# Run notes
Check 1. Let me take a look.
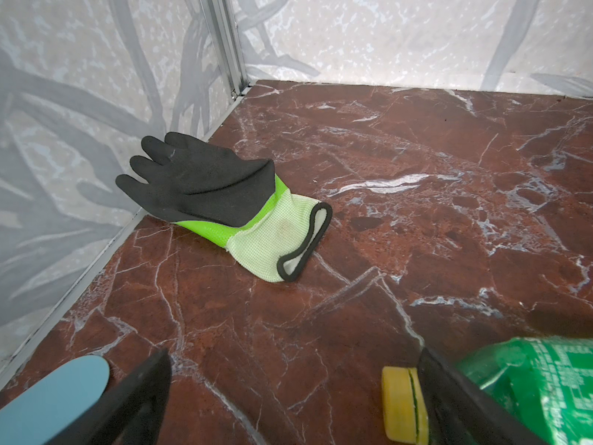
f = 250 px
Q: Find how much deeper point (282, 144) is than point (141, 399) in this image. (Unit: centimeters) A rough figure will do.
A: 22
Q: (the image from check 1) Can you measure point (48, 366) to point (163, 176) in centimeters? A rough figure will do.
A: 16
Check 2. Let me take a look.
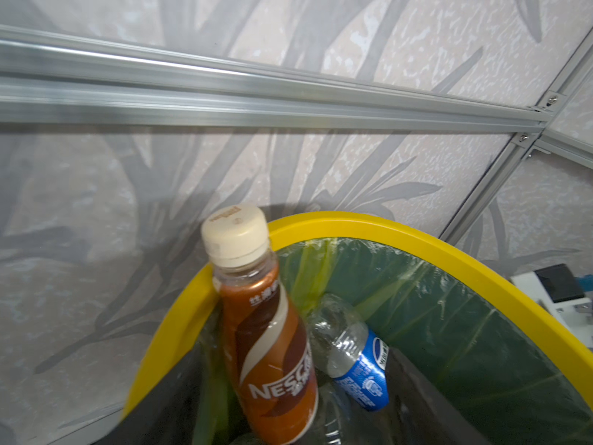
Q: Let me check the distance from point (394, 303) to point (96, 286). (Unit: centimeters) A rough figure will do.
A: 27
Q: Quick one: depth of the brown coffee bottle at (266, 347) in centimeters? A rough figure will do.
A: 14
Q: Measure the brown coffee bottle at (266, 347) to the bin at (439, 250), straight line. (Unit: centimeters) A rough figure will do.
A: 16
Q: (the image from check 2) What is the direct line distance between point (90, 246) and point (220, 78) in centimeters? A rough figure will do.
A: 16
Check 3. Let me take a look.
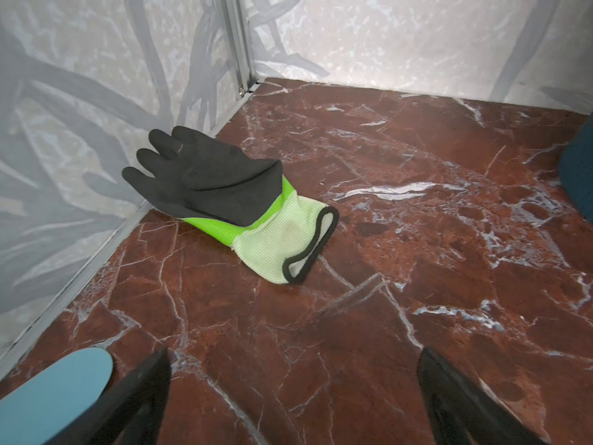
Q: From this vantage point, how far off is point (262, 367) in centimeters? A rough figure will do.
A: 16
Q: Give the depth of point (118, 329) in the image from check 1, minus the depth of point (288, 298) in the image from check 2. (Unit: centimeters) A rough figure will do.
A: 3
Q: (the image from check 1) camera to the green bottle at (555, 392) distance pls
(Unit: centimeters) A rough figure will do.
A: 11
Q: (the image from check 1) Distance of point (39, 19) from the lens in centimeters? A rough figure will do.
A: 20
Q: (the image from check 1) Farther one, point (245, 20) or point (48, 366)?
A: point (245, 20)
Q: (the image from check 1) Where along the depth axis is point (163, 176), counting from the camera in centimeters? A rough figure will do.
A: 25
